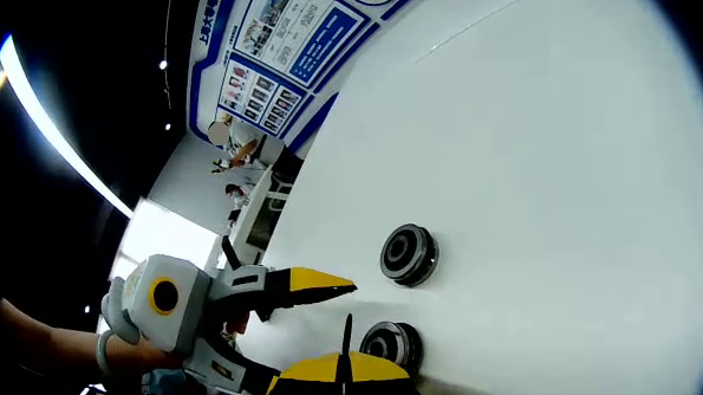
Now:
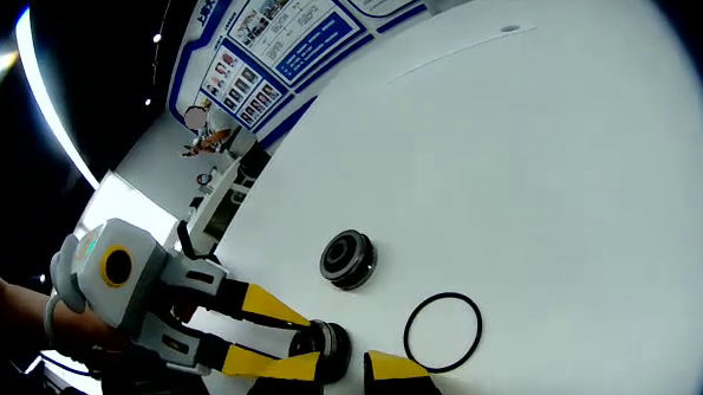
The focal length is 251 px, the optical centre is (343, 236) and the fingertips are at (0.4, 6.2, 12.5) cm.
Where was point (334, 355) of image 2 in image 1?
[408, 357]
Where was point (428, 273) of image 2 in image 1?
[496, 262]
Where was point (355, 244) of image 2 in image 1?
[415, 238]
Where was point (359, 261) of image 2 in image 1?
[423, 256]
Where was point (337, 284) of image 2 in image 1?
[401, 282]
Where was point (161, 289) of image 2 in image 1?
[209, 305]
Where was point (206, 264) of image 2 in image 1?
[249, 267]
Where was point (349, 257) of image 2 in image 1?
[411, 253]
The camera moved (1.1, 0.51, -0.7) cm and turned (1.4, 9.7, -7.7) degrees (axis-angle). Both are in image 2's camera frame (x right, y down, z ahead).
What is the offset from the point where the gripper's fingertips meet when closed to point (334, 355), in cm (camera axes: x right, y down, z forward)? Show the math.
Same point in image 1: (408, 357)
Lens distortion: too large to triangulate
Estimated depth ≈ 13.7 cm
Right of the camera ≈ -0.6 cm
Down from the camera ≈ 7.1 cm
From the fingertips = (right, down, depth) − fingertips = (-0.6, 7.1, 13.7) − (0.4, 6.2, 12.5) = (-1.0, 0.9, 1.2) cm
If I closed now, would that point be between the fingertips? maybe
